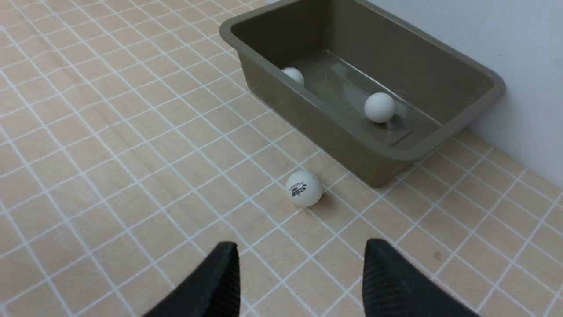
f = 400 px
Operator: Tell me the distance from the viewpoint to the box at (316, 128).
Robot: 47.6 cm.
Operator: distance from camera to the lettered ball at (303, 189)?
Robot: 42.1 cm.
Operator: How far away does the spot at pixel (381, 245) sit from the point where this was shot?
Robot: 10.9 cm.
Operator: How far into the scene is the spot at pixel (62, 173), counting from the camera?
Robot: 45.1 cm.
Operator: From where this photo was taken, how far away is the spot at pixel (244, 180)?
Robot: 46.6 cm.
